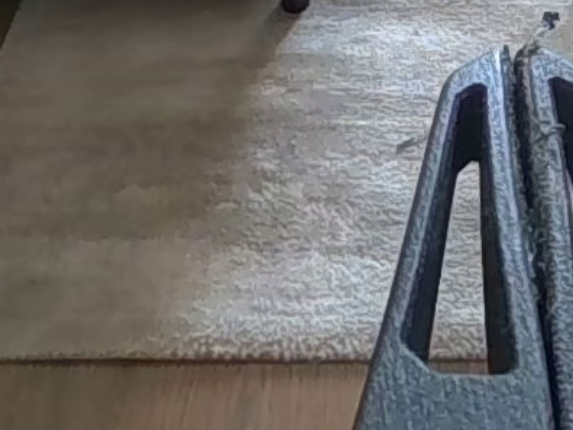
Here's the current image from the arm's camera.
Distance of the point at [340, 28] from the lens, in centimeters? About 107.7 cm.
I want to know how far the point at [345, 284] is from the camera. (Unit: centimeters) It's about 88.1 cm away.
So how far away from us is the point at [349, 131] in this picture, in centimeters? Looks like 98.8 cm.
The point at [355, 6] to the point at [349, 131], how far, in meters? Around 0.194 m.
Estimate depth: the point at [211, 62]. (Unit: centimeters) Around 107.4 cm.
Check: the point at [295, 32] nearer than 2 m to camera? yes
